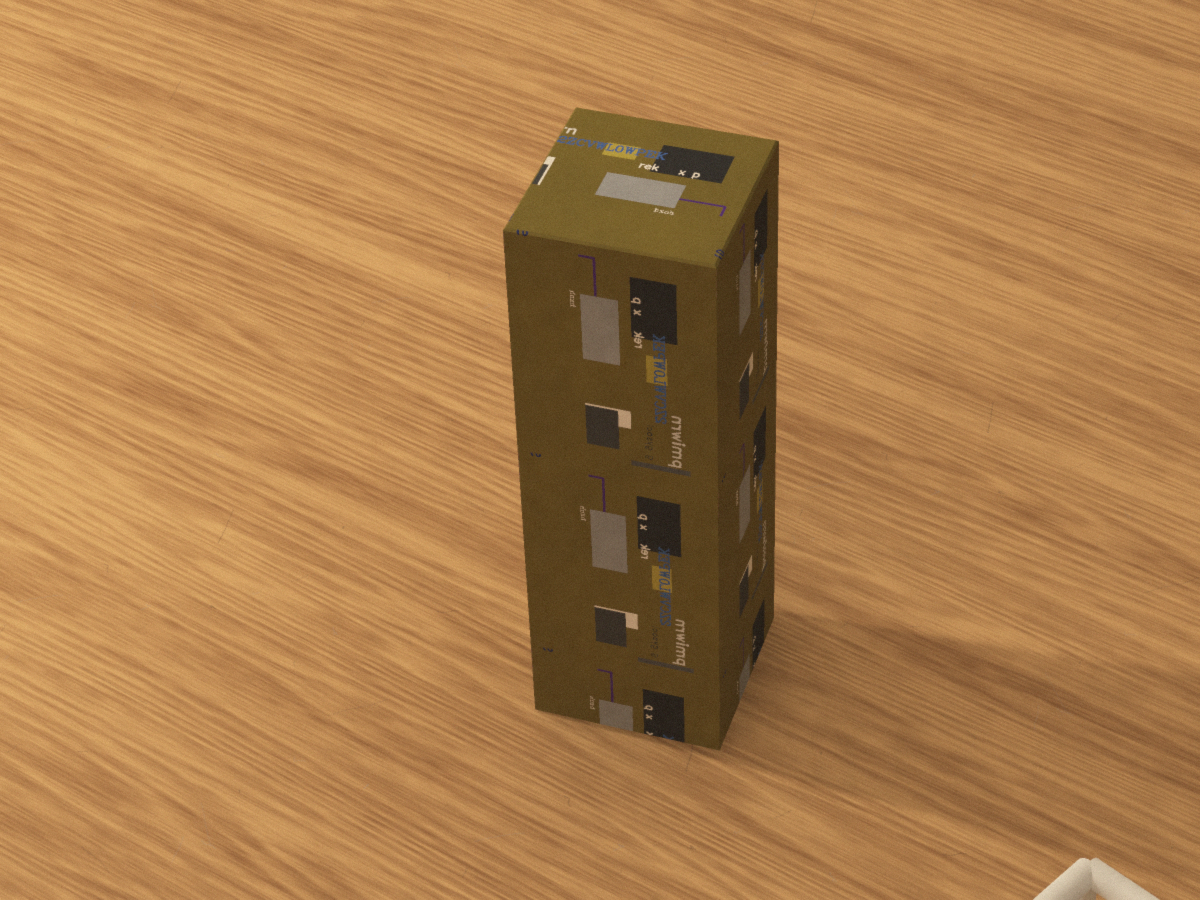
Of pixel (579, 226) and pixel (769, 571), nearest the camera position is pixel (579, 226).
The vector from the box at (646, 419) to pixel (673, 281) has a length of 57mm.
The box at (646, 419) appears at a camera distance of 895mm.
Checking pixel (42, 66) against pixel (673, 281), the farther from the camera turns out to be pixel (42, 66).
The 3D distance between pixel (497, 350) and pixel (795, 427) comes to 128mm.
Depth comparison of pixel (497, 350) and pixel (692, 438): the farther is pixel (497, 350).
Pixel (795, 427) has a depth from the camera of 1111mm.
